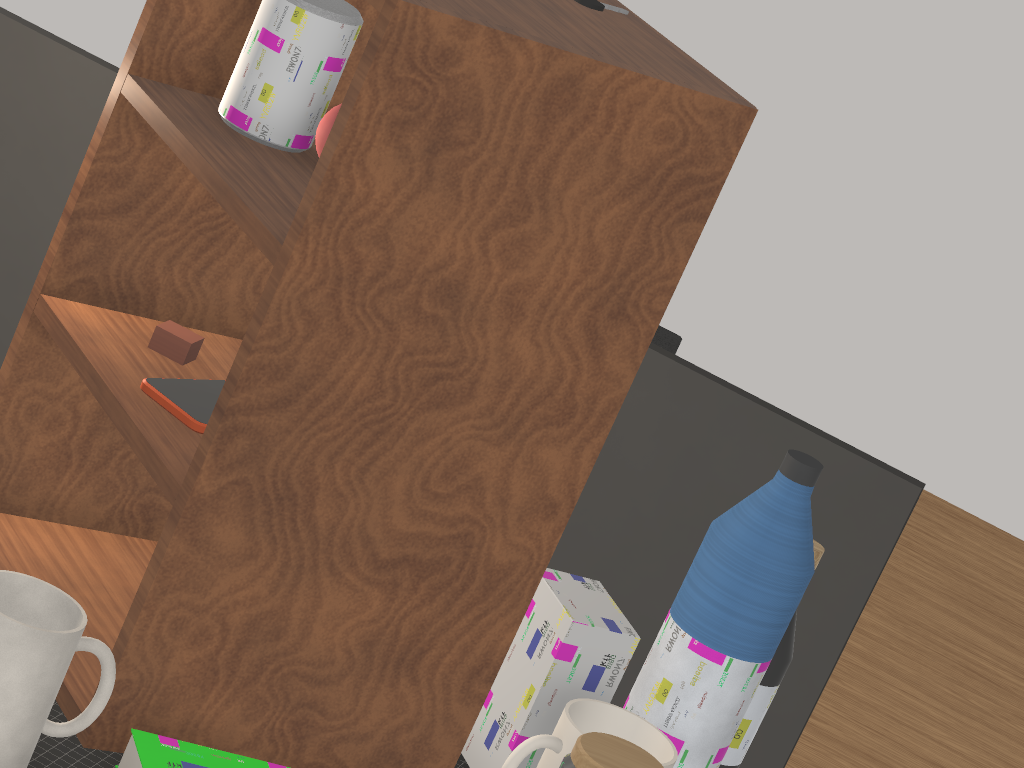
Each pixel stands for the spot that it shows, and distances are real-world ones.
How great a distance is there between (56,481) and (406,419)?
40.8cm

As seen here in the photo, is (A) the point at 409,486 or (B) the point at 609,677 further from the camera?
(B) the point at 609,677

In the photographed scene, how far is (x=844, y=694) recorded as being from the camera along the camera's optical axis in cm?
540.9

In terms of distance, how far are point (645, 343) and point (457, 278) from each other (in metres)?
0.17

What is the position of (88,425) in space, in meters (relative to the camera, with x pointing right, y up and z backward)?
(-0.330, -0.032, -2.431)

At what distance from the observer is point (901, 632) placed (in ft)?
19.18

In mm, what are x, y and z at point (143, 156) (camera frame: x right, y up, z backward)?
(-277, 171, -2345)

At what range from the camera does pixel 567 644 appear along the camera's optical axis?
2318mm

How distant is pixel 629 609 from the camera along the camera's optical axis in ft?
9.21

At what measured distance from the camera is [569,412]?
2.21 metres

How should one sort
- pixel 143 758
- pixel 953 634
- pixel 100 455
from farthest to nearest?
1. pixel 953 634
2. pixel 100 455
3. pixel 143 758

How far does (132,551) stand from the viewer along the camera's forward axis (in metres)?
2.47

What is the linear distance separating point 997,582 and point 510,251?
441.2 centimetres

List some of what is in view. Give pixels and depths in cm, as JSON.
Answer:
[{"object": "box", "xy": [552, 667], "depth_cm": 232.2}, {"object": "mug", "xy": [41, 664], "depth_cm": 204.2}]

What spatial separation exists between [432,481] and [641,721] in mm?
276

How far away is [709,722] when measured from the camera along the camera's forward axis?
240.9 centimetres

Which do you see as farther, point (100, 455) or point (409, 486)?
point (100, 455)

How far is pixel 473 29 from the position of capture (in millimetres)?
2034
